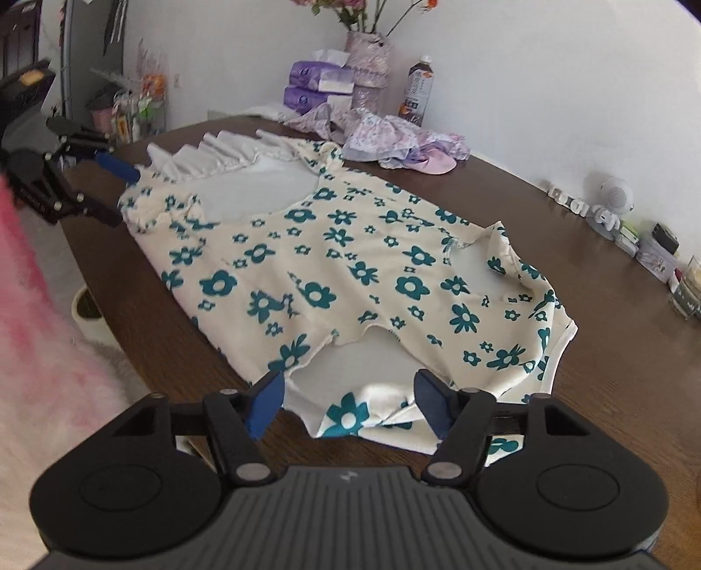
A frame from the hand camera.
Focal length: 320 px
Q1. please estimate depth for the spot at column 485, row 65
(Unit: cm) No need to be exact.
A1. The spot at column 485, row 65 sits about 59 cm away.

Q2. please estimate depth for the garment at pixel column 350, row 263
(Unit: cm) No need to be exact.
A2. The garment at pixel column 350, row 263 sits about 30 cm away.

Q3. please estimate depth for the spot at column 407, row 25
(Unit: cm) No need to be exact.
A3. The spot at column 407, row 25 sits about 62 cm away.

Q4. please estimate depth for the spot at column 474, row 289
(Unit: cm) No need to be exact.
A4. The spot at column 474, row 289 sits about 30 cm away.

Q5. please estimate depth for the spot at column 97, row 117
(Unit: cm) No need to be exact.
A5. The spot at column 97, row 117 sits about 153 cm away.

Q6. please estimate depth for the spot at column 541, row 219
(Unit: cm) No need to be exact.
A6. The spot at column 541, row 219 sits about 50 cm away.

